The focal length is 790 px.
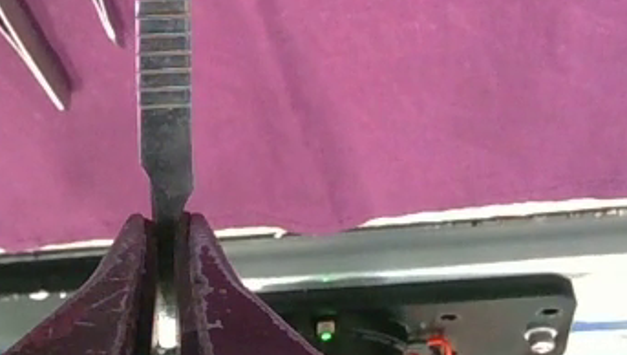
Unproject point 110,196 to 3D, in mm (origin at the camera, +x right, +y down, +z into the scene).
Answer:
(-72, 7, 276)

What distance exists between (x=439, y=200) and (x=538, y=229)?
0.048 metres

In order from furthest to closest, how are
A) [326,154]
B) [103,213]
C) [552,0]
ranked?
[103,213] → [326,154] → [552,0]

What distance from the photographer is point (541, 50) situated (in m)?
0.219

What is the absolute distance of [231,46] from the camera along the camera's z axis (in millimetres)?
212

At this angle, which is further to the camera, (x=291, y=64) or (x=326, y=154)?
(x=326, y=154)

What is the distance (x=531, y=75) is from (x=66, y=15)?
0.419 ft

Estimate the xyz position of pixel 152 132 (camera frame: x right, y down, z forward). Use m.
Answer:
(-0.026, -0.007, 0.122)

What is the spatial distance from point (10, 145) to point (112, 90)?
49mm

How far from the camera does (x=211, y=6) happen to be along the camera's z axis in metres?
0.198

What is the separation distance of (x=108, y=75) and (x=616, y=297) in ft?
0.781

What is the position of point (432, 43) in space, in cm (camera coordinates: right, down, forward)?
(3.1, -3.6, 21.5)

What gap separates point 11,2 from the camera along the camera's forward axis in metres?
0.191

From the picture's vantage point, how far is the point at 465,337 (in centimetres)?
37.5

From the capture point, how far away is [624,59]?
0.223m

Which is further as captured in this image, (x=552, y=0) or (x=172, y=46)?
(x=552, y=0)

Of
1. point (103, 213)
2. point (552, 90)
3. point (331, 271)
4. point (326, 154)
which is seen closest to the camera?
point (552, 90)

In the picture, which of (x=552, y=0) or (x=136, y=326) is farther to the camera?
(x=552, y=0)

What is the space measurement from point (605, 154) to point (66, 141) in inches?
6.67

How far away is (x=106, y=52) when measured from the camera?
0.212 meters

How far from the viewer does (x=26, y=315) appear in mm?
367

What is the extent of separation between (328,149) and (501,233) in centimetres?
8.9

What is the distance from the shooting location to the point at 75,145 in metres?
0.249
